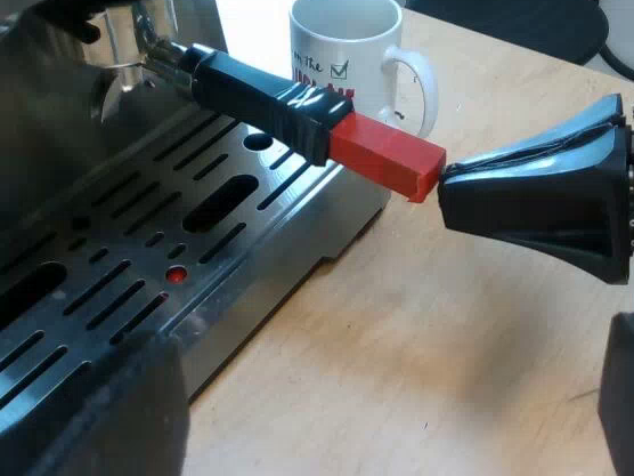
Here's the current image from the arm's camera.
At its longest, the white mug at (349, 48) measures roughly 116 millimeters.
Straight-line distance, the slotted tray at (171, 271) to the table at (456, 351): 166 millimeters.
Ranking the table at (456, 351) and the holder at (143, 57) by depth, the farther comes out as the table.
